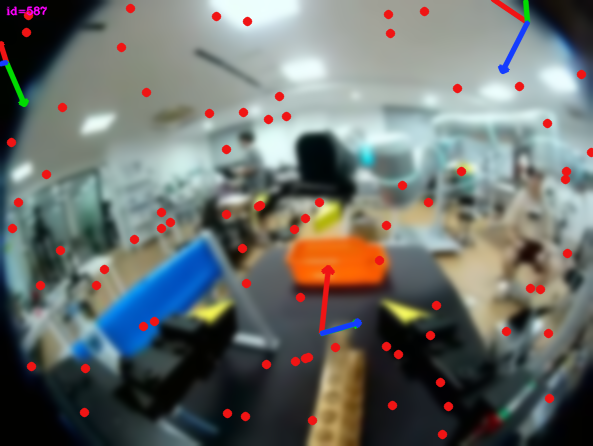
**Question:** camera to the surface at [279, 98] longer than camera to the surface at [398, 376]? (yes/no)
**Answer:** Yes.

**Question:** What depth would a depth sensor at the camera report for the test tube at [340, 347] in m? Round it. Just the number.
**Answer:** 0.3

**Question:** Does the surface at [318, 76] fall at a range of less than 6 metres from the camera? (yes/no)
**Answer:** Yes.

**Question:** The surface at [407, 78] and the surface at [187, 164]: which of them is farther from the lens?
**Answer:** surface at [187, 164]

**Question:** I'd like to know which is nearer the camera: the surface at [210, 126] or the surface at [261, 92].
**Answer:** surface at [261, 92]

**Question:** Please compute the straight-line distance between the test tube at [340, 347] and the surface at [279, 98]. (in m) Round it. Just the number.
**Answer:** 4.3

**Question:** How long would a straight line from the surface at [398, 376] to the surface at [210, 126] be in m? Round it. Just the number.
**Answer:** 6.0

